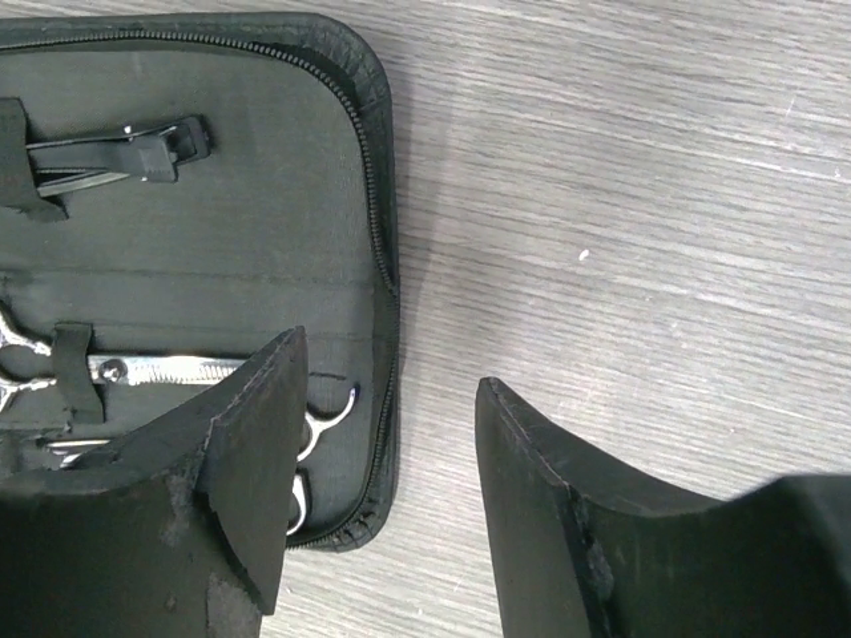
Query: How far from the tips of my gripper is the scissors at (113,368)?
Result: I estimate 129 mm.
